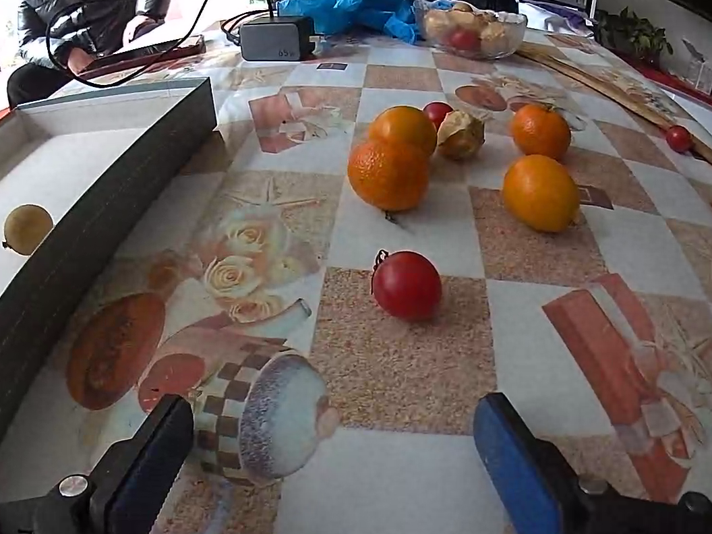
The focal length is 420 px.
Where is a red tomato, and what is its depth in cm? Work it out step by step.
Location: (407, 284)
Endpoints: (404, 322), (408, 250)
Apparent span = sqrt((408 - 404)^2 + (322 - 250)^2) = 72 px
Physical span: about 2.3 cm
Distance = focal length * physical span / apparent span = 420 * 2.3 / 72 = 13.4 cm
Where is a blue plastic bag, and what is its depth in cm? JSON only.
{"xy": [342, 7], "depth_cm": 37.7}
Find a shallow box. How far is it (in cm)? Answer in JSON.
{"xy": [4, 303], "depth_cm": 10.8}
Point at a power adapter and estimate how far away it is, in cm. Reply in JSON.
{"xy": [276, 38], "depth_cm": 33.2}
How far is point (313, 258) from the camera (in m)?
0.164
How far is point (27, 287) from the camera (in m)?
0.118
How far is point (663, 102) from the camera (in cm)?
31.2
